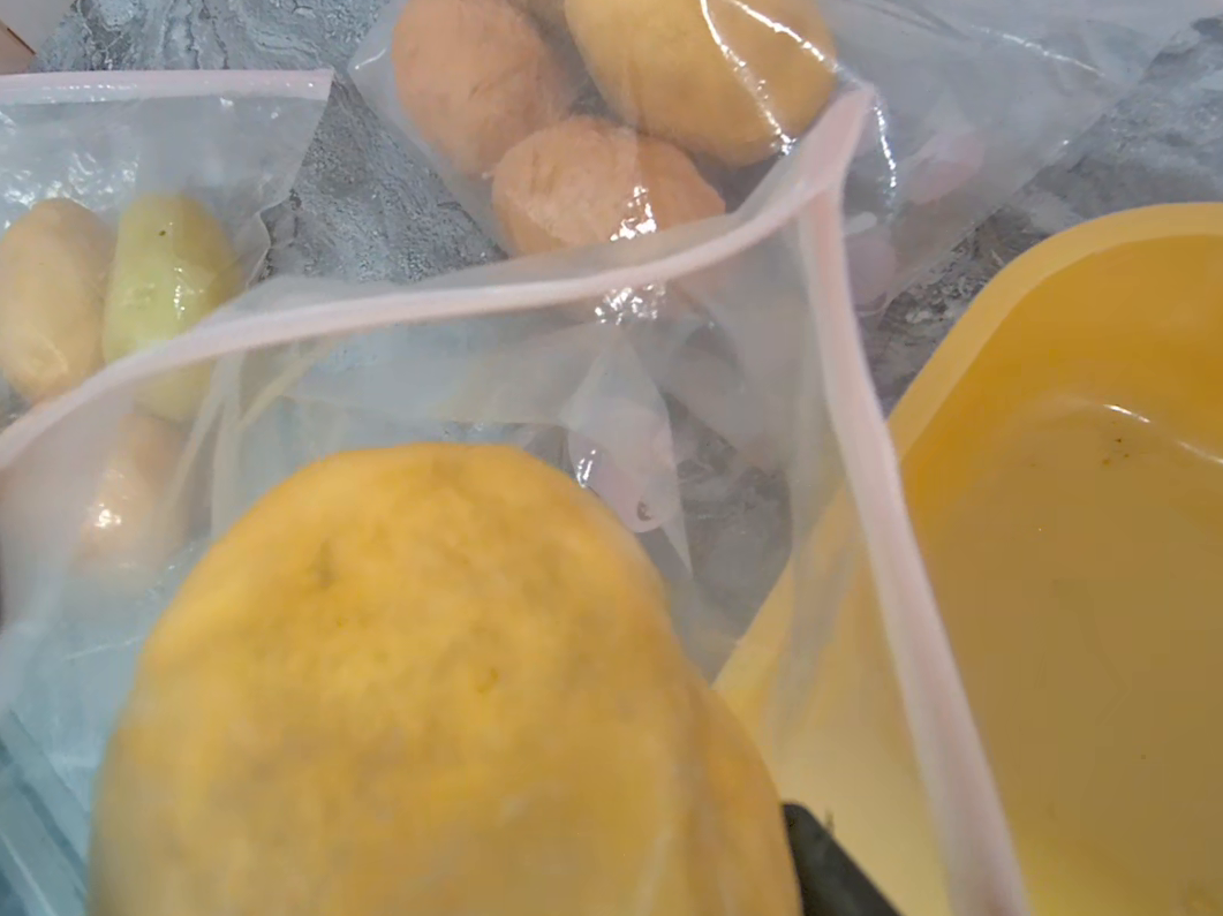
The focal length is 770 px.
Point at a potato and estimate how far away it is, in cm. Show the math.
Location: (429, 750)
Endpoints: (100, 778), (770, 778)
Apparent size = 770 − 100 = 670 px
Actual size ≈ 6.3 cm
Distance = focal length × actual size ÷ apparent size = 770 × 6.3 ÷ 670 = 7.2 cm
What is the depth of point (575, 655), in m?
0.07
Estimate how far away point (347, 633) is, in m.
0.07
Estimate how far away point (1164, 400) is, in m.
0.22
